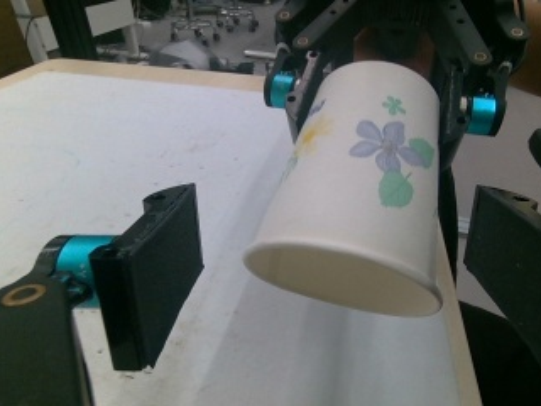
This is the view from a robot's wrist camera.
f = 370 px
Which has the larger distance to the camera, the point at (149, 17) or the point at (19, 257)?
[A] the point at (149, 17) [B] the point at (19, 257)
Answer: [A]
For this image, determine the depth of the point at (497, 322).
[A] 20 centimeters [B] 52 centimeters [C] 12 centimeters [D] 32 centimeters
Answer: [D]
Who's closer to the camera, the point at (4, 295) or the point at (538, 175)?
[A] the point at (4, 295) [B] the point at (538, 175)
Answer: [A]
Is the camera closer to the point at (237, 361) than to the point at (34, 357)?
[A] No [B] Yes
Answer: [A]
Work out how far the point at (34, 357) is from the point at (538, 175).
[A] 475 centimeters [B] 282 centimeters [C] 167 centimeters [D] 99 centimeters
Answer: [C]
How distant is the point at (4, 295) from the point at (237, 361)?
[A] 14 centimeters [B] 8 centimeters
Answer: [A]
